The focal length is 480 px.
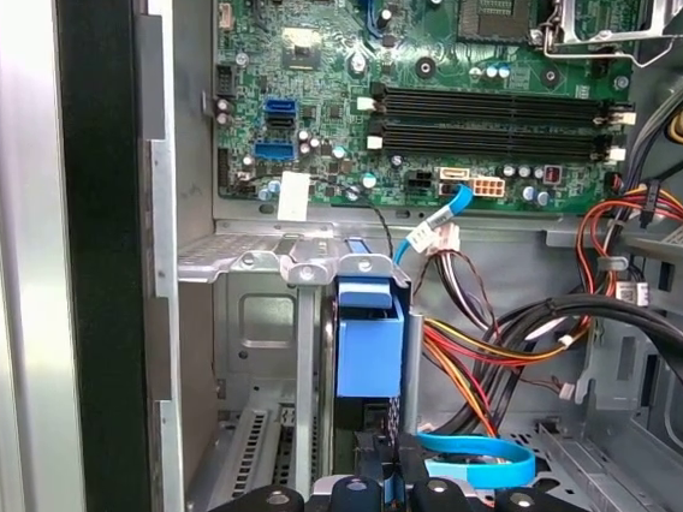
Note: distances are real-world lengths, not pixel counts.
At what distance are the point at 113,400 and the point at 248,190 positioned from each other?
0.160m

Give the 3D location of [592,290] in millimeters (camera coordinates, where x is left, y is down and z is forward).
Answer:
(-149, 20, 278)

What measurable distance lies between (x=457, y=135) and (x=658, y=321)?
0.142 m

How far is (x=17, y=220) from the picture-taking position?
124 mm

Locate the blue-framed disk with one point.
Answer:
[369, 351]

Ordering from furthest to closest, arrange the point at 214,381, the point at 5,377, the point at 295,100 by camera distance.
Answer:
the point at 214,381
the point at 295,100
the point at 5,377

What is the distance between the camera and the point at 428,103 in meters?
0.272

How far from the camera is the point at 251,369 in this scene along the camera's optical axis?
31.0 cm

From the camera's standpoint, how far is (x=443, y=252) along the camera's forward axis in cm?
28.5

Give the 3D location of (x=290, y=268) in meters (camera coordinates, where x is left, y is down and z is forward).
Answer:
(0.016, 0.004, 0.147)

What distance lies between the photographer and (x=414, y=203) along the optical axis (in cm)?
28.6

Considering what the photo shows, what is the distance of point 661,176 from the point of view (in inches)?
11.63

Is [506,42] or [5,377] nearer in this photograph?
[5,377]

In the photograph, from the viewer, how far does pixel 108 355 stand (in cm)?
13.3

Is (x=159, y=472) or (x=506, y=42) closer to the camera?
(x=159, y=472)

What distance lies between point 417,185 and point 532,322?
0.327 ft

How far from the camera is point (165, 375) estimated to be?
14.1cm

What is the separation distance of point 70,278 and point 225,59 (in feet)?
0.600
